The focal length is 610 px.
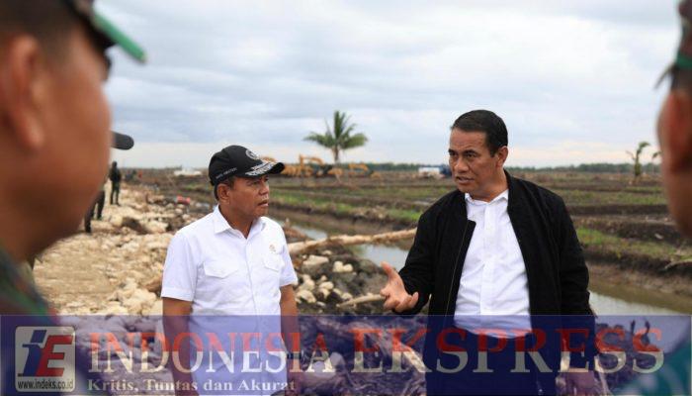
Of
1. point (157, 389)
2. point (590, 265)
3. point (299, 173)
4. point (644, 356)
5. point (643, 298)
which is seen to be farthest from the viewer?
point (299, 173)

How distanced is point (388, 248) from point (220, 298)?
1490cm

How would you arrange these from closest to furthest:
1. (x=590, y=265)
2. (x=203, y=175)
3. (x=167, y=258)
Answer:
(x=167, y=258)
(x=590, y=265)
(x=203, y=175)

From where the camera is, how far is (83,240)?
12.3 metres

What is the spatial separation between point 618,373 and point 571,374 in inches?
102

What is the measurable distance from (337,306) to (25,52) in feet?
24.8

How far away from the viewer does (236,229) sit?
305 centimetres

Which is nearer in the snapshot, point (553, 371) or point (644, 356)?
point (553, 371)

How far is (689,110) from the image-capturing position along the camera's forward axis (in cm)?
75

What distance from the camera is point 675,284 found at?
11.4 m

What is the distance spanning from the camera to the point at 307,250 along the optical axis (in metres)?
9.17

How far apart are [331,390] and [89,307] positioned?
3406 mm

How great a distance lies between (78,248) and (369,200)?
17416 millimetres

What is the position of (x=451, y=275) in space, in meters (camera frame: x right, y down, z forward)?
(0.54, 0.40, 3.13)

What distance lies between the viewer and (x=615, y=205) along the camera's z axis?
22984 mm

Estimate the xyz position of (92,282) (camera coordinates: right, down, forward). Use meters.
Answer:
(-3.56, 1.19, 8.57)

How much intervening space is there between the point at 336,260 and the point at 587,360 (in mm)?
8436

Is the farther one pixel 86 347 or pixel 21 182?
pixel 86 347

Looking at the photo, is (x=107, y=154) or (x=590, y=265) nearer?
(x=107, y=154)

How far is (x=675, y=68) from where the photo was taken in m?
0.75

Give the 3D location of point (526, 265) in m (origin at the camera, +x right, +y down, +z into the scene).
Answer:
(0.89, 0.34, 3.03)

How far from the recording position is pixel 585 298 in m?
3.11

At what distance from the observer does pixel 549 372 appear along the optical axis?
3.18 meters
